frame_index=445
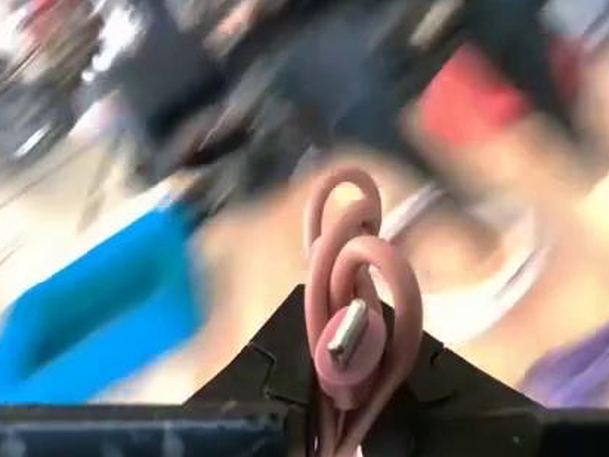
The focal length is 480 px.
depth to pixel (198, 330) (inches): 19.3
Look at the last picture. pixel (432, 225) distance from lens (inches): 16.4
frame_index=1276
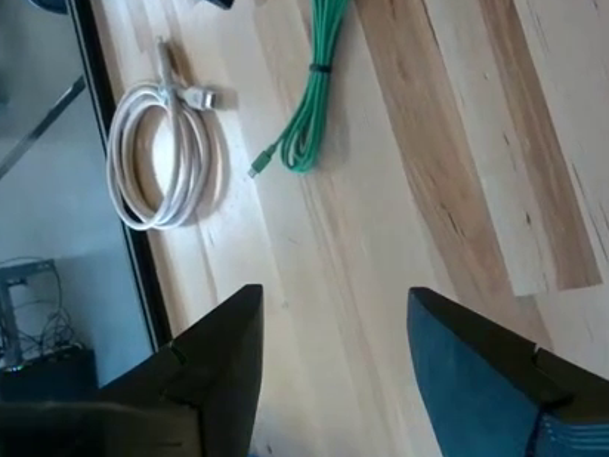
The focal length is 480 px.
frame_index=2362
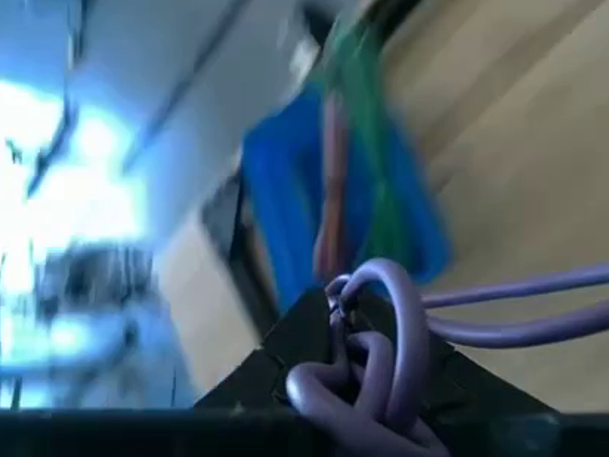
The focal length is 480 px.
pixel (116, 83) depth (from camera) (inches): 85.8
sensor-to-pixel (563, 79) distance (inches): 11.1
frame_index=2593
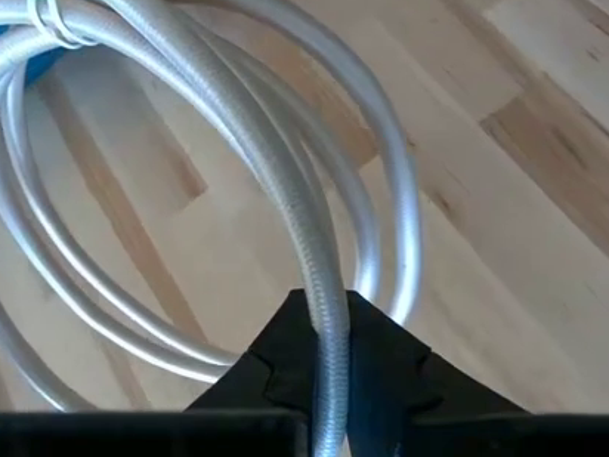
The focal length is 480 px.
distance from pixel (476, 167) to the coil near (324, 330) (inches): 7.4
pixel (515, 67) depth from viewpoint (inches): 10.0
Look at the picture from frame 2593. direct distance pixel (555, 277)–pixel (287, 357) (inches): 7.6
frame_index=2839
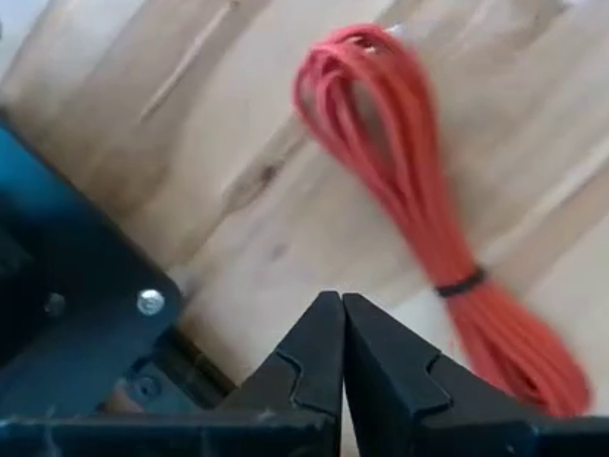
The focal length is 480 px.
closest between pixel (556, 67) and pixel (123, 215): pixel (556, 67)
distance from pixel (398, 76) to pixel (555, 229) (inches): 3.0
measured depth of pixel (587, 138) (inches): 6.3
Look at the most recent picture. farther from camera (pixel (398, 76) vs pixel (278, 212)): pixel (278, 212)
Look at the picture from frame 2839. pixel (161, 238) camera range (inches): 7.5
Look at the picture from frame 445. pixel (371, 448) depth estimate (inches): 3.1
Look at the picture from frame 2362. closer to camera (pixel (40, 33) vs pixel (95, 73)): pixel (95, 73)
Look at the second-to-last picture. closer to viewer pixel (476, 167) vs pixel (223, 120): pixel (223, 120)
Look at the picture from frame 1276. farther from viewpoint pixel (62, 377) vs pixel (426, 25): pixel (62, 377)
